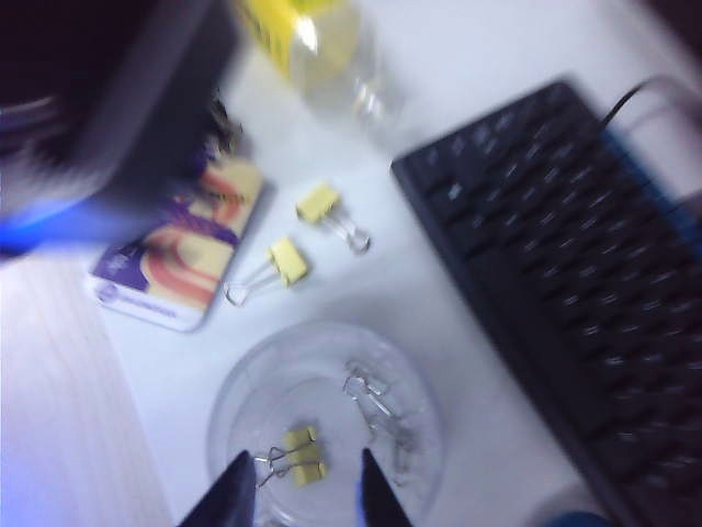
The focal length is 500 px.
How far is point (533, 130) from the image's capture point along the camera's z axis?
32.6cm

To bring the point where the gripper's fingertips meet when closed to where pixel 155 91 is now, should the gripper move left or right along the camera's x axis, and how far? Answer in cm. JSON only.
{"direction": "left", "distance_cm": 2.7}

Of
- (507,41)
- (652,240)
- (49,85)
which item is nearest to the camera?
(49,85)

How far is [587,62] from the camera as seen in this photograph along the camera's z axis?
0.400 m

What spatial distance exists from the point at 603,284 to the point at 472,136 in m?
0.121

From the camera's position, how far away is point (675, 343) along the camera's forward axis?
276mm

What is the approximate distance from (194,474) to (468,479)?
0.463 ft

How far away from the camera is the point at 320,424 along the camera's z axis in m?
0.267

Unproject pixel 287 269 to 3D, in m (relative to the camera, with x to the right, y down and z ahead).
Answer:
(-0.041, 0.004, 0.293)

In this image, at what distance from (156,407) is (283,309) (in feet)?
0.276

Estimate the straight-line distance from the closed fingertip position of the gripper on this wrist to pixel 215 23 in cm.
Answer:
8.6

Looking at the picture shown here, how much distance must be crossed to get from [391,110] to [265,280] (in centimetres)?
15.6

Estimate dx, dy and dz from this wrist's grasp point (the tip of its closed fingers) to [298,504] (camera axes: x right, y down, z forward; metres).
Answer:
(-0.020, 0.084, 0.155)

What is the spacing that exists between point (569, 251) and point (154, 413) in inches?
9.79

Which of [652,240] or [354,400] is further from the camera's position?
[652,240]

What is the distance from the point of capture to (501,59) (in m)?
0.391

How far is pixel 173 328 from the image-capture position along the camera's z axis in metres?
0.278

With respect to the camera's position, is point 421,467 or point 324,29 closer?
point 421,467

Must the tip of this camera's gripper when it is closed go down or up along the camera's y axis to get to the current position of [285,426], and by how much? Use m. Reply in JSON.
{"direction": "down", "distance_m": 0.050}

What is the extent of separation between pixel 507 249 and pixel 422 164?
75 millimetres

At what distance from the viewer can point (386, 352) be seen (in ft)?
0.941

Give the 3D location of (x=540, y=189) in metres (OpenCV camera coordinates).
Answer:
(0.113, -0.045, 0.310)

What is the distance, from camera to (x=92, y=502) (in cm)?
29.2

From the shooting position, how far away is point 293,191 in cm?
32.3

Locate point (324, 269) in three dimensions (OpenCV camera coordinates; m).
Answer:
(-0.020, 0.005, 0.304)

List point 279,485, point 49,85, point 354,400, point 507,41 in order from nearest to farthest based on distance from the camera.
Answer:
point 49,85 → point 279,485 → point 354,400 → point 507,41
